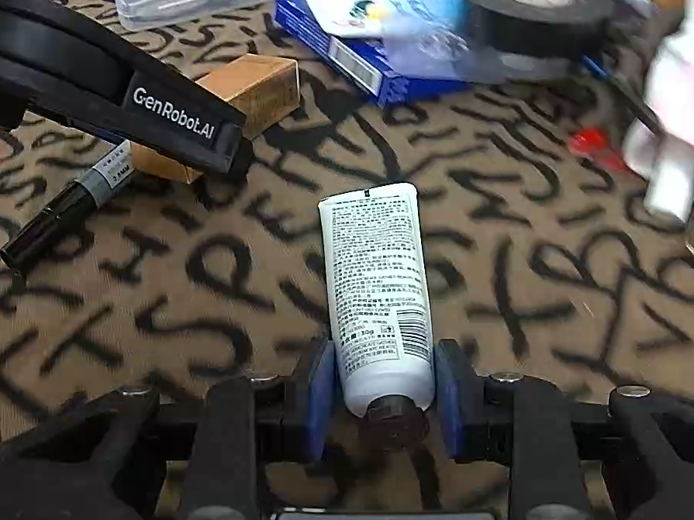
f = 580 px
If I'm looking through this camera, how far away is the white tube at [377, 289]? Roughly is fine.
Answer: 14 centimeters
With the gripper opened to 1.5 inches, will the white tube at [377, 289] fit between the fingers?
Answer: Yes
